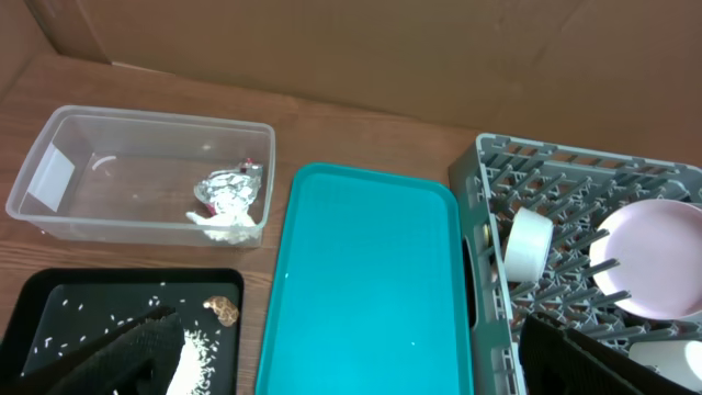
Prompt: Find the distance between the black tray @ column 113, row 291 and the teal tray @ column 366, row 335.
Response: 36.2 centimetres

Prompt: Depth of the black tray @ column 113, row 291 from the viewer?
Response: 49.0 centimetres

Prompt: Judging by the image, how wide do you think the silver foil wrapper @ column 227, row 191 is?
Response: 9.3 centimetres

